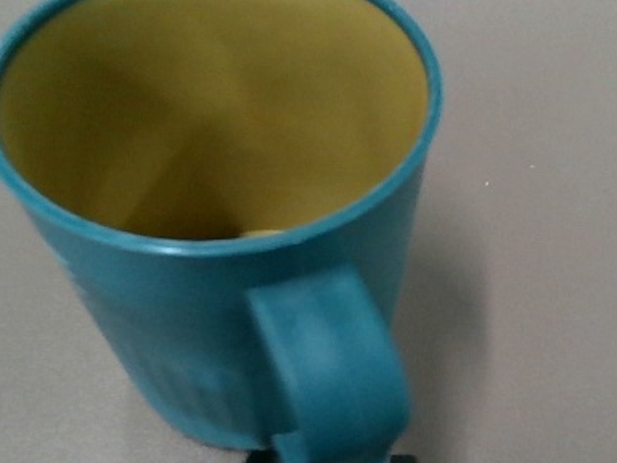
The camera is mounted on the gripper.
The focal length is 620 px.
1. I'm trying to tell which is farther from the camera, the surface at column 326, row 155 or the handle located at column 331, row 399.
the surface at column 326, row 155
2. depth of the surface at column 479, row 425 relative to the cup located at column 161, row 327, how much more
5.0 cm
3. Length of the straight line joining the cup located at column 161, row 327 and the surface at column 479, row 425?
9.6 cm
